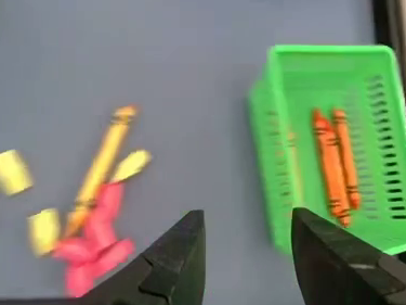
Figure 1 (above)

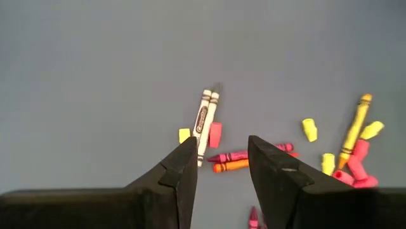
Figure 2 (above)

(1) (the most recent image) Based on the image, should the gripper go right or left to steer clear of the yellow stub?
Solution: Left.
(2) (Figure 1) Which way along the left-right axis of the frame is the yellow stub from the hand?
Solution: Left.
